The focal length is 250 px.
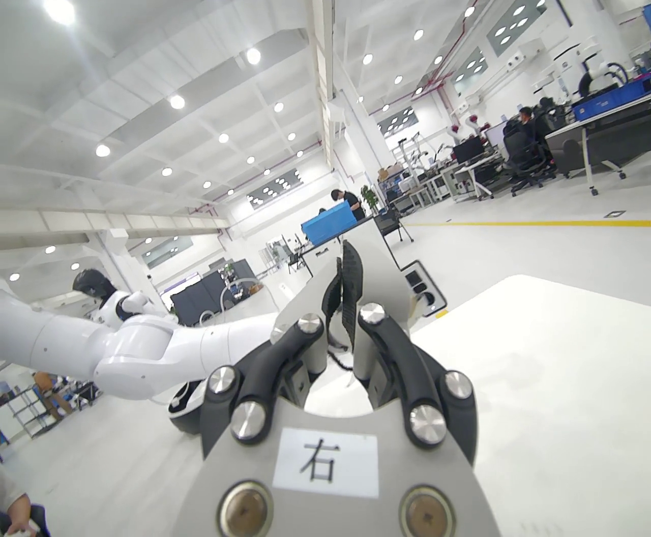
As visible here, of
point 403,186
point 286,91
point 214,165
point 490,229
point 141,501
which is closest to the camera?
point 141,501

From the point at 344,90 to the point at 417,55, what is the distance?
6.644ft

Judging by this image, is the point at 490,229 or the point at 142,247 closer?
the point at 490,229

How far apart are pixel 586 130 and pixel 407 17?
3557 millimetres

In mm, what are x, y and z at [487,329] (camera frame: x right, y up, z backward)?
(280, -128, -421)

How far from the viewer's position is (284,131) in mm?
5423

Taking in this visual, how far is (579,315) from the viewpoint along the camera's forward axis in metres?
0.335

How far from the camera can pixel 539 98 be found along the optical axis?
324.8cm

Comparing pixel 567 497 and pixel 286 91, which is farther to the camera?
pixel 286 91

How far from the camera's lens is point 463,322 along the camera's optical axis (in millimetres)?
479

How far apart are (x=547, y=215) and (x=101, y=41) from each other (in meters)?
4.819

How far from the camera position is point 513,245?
2192 millimetres

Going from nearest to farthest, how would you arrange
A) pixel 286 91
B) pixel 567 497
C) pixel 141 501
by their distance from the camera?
pixel 567 497 → pixel 141 501 → pixel 286 91

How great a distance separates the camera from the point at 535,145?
333.6 cm

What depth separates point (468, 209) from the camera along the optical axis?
4314mm

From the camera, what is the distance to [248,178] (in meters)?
6.337

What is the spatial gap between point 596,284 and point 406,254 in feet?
8.825

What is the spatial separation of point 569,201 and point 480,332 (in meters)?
2.993

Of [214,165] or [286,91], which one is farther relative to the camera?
[214,165]

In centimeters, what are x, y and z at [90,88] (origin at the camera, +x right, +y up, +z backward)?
(-271.9, 191.5, -236.3)

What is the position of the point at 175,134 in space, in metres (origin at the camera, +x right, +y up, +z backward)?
(-2.582, 2.049, -3.799)

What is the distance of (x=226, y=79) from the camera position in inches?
129.26

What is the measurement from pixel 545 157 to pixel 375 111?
432.5cm
